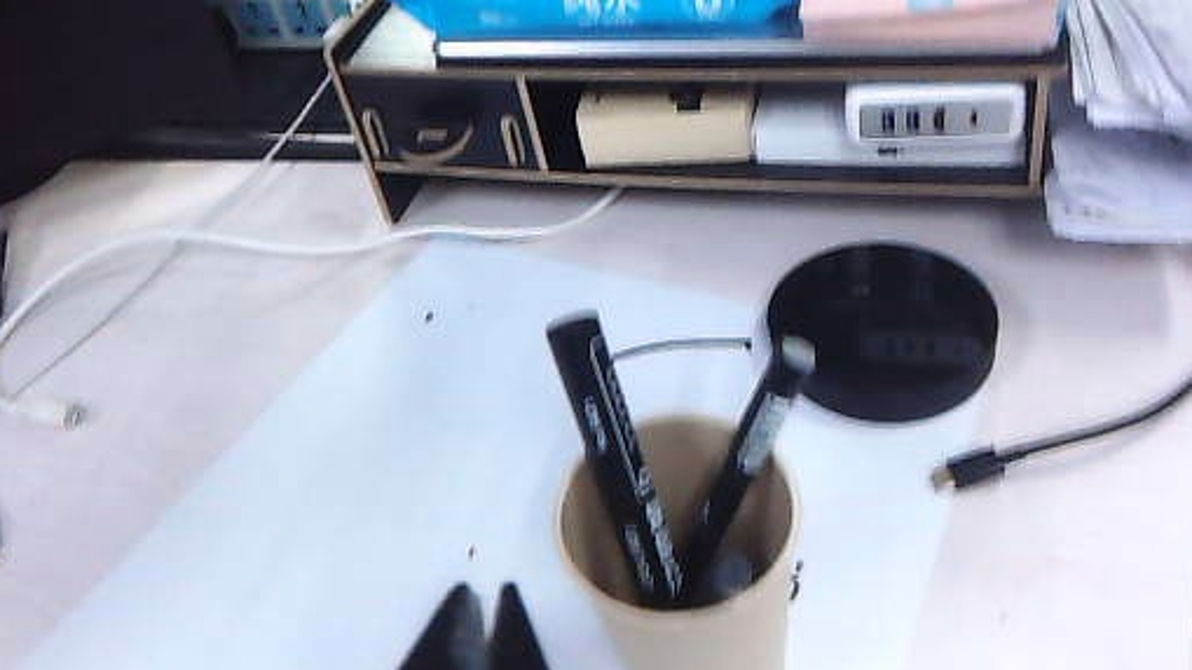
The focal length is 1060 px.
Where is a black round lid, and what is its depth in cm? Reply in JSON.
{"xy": [898, 322], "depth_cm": 49.0}
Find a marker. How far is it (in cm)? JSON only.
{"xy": [795, 357], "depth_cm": 31.6}
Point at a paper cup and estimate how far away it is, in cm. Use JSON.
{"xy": [706, 666], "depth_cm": 31.9}
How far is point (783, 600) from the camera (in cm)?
32.3
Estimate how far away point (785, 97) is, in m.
0.542
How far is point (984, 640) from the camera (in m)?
0.369
